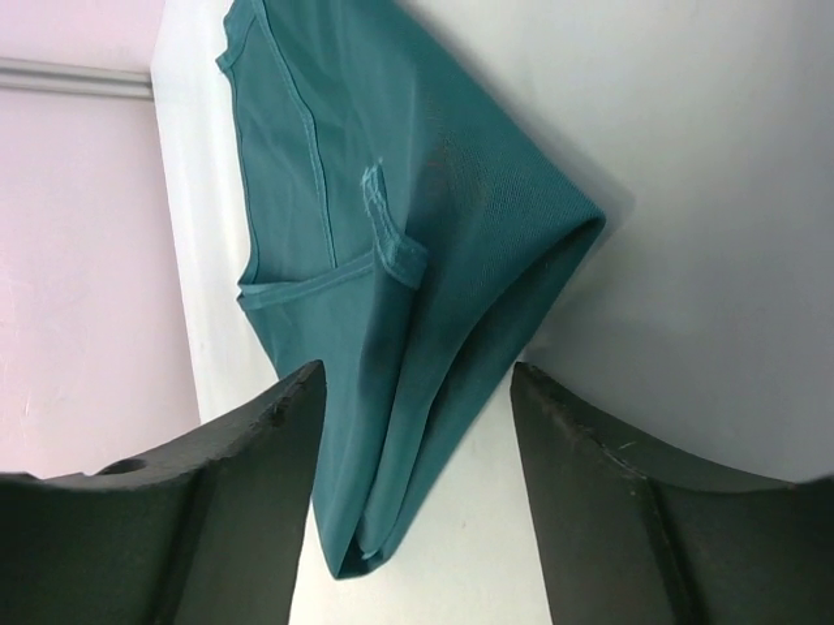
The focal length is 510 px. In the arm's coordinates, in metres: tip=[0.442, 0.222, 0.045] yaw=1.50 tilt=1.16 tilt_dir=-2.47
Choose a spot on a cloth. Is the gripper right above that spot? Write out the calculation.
Cloth: pixel (421, 237)
Where the gripper would land: (452, 367)
Error right in the image ≈ -0.001 m
Error up in the image ≈ 0.039 m
Image right, in the arm's axes = (cos(yaw), sin(yaw)) = (cos(1.50), sin(1.50)) = (0.071, 0.997)
Image up, in the arm's axes = (-sin(yaw), cos(yaw)) = (-0.997, 0.071)
Move = error right × image right + error up × image up = -0.001 × (0.071, 0.997) + 0.039 × (-0.997, 0.071) = (-0.039, 0.002) m
Target = tip + move = (0.442, 0.222) + (-0.039, 0.002) = (0.403, 0.224) m
Distance to move = √((-0.039)² + 0.002²) = 0.039 m
Lined up (within 0.02 m)? 0.039 ≥ 0.02, so no
